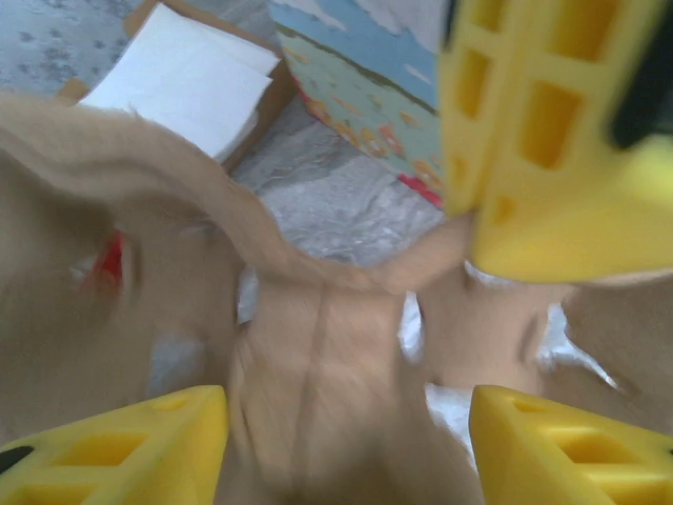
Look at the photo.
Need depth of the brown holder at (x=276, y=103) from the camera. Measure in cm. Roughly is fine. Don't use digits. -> forty-six centimetres
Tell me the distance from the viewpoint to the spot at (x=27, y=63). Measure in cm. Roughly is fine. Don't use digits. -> forty-eight centimetres
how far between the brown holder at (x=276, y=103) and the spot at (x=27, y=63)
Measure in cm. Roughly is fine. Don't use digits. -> thirty centimetres
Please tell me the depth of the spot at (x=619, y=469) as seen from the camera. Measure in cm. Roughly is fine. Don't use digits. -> six centimetres
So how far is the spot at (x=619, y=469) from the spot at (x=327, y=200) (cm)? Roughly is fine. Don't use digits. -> thirty-nine centimetres
